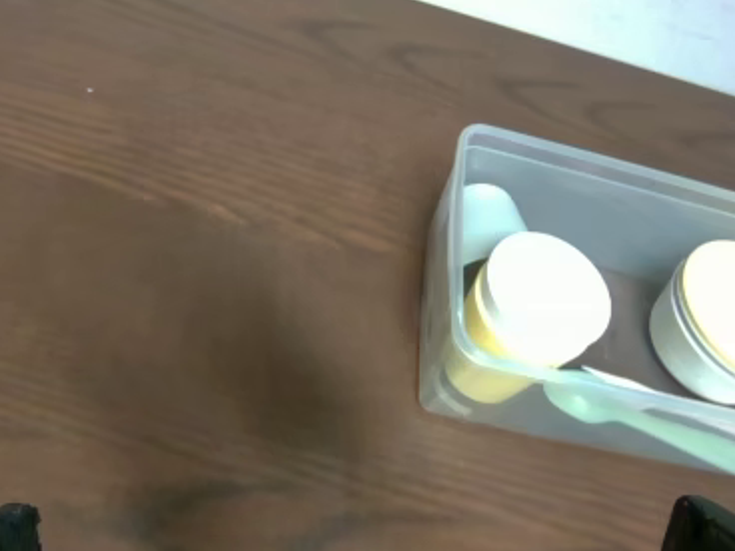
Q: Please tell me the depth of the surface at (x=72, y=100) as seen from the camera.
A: 0.492 m
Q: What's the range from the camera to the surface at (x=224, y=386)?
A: 0.397 m
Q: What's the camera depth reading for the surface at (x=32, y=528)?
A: 0.090 m
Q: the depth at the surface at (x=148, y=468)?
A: 0.357 m
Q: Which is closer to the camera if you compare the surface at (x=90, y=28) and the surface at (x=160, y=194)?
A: the surface at (x=160, y=194)
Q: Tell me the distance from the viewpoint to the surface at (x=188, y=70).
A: 0.543 m
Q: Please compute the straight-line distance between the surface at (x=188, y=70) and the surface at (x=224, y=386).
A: 0.288 m
